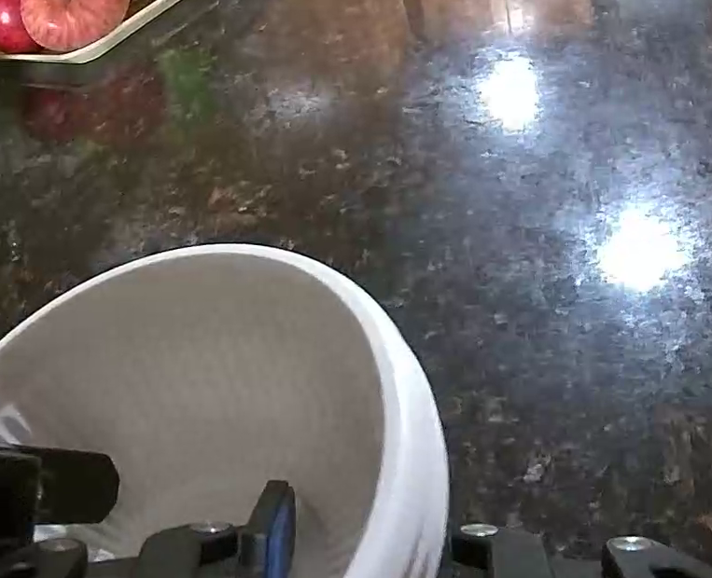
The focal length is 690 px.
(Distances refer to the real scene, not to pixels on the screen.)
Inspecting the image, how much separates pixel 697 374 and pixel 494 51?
21.6 cm

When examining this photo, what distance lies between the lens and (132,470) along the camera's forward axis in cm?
17.3

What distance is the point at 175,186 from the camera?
1.065 ft

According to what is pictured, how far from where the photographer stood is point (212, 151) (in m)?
0.339

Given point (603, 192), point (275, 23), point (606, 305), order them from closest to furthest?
1. point (606, 305)
2. point (603, 192)
3. point (275, 23)

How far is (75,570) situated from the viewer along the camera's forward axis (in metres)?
0.080

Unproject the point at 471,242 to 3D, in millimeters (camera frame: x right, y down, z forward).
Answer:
(42, -17, 254)

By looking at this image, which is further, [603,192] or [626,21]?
[626,21]

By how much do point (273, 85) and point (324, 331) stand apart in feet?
0.861

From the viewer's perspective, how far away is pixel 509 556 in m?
0.086

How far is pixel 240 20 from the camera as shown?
0.450m

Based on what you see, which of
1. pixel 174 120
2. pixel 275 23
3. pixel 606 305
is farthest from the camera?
pixel 275 23

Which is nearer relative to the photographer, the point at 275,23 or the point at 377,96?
the point at 377,96

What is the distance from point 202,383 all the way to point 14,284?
0.614 ft

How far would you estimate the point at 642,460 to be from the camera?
7.10 inches

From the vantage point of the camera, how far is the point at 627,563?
0.260ft

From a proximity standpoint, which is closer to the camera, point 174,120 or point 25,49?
point 174,120

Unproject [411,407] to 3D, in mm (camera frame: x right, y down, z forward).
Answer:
(9, 19, 112)

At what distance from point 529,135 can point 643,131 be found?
5.0 centimetres

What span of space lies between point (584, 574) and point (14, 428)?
13.9 centimetres

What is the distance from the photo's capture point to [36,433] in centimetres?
16.3

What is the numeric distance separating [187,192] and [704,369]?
0.234 m

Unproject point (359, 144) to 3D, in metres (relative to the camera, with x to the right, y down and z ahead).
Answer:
(0.002, -0.065, 0.312)
